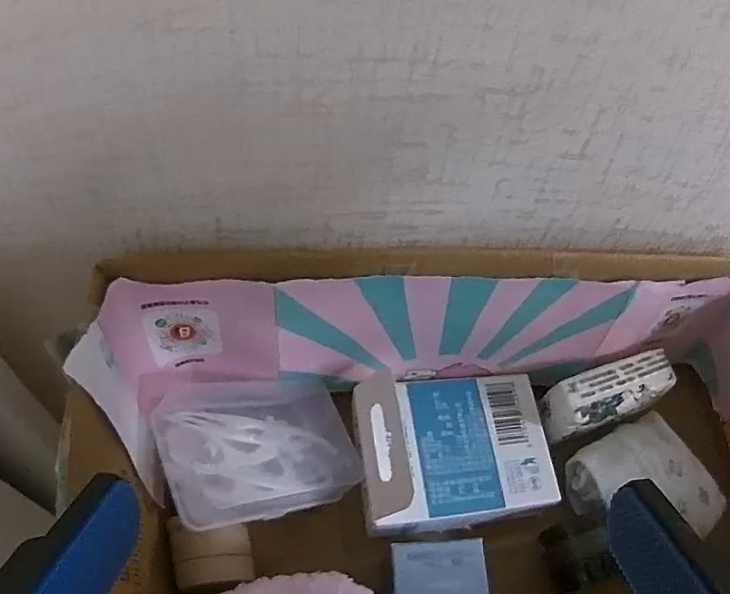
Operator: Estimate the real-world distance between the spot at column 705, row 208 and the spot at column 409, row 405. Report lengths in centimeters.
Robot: 16.2 centimetres
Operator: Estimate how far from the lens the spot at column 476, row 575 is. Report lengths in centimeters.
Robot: 20.3 centimetres
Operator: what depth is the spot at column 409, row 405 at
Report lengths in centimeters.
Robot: 23.8 centimetres
